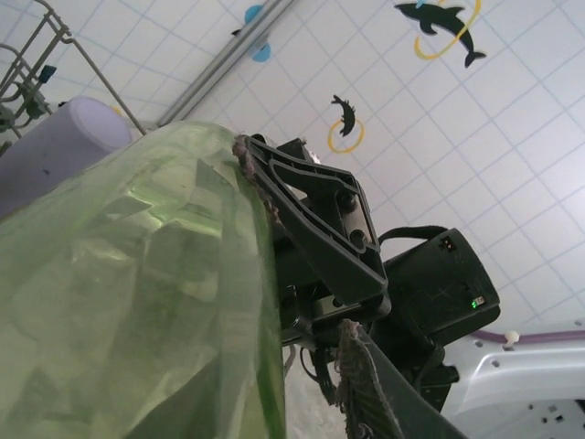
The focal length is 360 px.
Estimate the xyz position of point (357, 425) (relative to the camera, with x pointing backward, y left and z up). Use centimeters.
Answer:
(-7.9, -1.5, -4.5)

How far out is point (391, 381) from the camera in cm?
6.5

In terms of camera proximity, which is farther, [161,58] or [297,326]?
[161,58]

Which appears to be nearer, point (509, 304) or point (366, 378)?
point (366, 378)

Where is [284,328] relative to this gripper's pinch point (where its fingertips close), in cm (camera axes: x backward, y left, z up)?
(-6.9, 0.4, -1.6)

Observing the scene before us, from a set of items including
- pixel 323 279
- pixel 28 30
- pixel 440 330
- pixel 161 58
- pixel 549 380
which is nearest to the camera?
pixel 323 279

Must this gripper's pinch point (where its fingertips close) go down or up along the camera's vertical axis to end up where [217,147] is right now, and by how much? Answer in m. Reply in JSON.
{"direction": "up", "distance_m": 0.059}

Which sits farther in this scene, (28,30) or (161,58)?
(161,58)

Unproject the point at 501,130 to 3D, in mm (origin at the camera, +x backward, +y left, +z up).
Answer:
(-654, -387, 167)

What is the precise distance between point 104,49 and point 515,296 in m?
0.846

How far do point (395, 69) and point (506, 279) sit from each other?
46.1 cm

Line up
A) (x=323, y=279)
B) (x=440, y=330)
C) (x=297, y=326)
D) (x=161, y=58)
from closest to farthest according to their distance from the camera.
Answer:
1. (x=323, y=279)
2. (x=297, y=326)
3. (x=440, y=330)
4. (x=161, y=58)

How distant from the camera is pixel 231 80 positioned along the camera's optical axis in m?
0.790

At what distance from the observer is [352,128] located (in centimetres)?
73.2

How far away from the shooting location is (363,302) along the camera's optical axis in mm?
166

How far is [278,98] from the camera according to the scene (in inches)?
30.22

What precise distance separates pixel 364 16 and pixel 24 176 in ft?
2.127

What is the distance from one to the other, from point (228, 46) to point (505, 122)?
0.563 m

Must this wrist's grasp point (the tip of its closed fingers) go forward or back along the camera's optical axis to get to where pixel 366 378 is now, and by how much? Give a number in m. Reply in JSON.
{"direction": "back", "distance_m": 0.027}

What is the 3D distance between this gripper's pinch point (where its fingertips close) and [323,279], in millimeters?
49

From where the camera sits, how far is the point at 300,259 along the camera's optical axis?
0.617 feet

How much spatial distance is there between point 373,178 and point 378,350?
684mm

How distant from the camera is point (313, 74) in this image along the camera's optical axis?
739 mm

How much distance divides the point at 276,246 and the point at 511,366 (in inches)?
9.00

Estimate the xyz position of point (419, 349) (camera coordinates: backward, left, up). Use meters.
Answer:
(-0.251, -0.090, -0.090)

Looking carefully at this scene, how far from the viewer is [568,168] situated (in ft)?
2.074

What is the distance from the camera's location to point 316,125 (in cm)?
75.2
